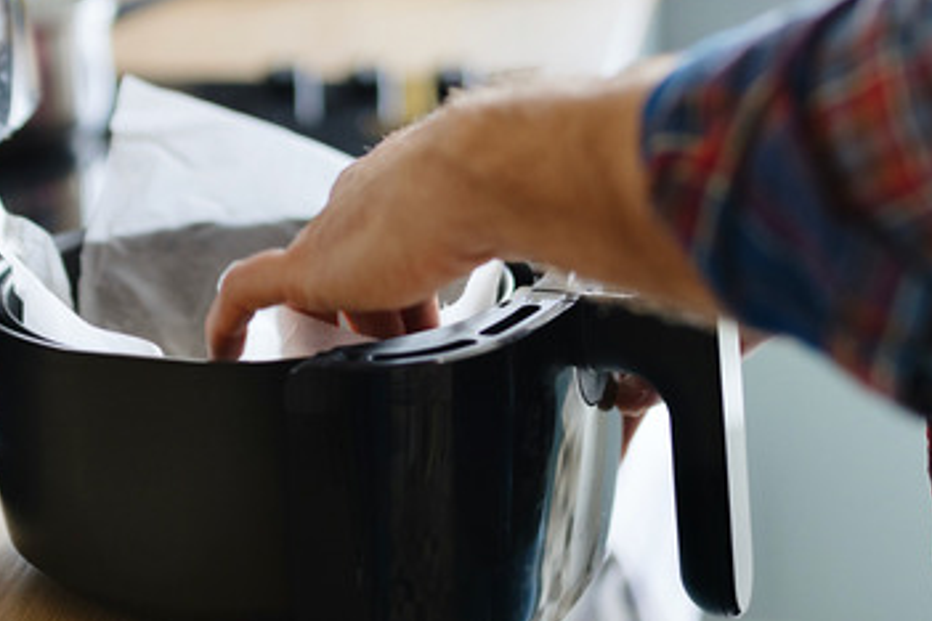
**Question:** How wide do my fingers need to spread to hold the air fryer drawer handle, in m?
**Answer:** 0.03

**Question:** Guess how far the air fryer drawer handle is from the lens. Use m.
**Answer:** 1.26

